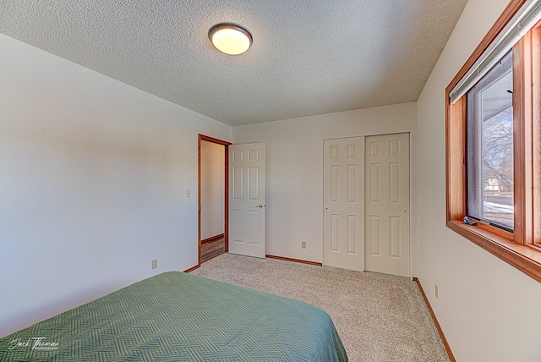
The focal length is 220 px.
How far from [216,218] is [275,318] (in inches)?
170

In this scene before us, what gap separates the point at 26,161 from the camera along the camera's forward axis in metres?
1.73

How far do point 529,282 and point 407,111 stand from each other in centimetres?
270

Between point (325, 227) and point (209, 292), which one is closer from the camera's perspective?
point (209, 292)

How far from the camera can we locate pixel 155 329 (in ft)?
3.43

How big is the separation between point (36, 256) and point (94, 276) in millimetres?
506

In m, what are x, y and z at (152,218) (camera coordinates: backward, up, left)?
(-2.72, -0.47, 1.48)

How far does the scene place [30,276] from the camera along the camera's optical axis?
5.63 feet

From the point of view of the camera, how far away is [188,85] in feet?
7.98

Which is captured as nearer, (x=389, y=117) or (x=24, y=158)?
(x=24, y=158)

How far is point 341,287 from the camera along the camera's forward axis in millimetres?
2701

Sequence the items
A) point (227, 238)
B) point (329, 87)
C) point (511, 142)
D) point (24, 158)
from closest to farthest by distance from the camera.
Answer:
point (511, 142) → point (24, 158) → point (329, 87) → point (227, 238)

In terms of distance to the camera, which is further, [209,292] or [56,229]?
[56,229]

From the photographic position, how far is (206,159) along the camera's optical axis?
16.3ft

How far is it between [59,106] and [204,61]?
1344mm

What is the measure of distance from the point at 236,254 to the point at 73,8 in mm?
3660

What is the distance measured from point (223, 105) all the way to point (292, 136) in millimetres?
1258

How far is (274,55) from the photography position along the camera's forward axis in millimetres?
1869

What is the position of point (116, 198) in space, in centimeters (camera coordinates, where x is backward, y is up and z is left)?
(-233, -19, 166)

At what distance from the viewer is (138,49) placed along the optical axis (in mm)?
1798

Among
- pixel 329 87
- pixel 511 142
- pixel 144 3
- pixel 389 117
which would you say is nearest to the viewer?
pixel 511 142

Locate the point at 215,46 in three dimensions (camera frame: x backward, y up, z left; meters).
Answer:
(-1.64, 1.02, 0.41)

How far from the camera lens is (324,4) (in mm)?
1333
